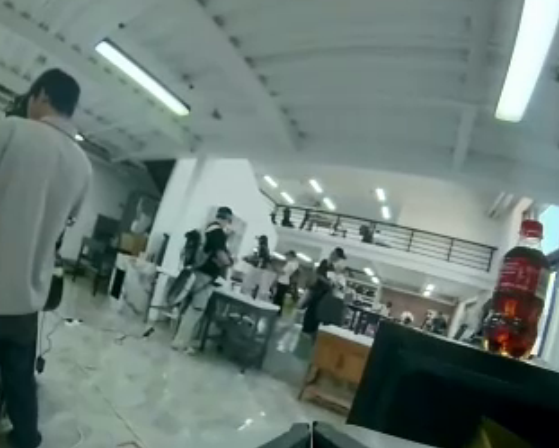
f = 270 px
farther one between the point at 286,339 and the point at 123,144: the point at 123,144
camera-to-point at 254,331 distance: 9 feet
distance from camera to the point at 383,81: 7 feet
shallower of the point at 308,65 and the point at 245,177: the point at 308,65
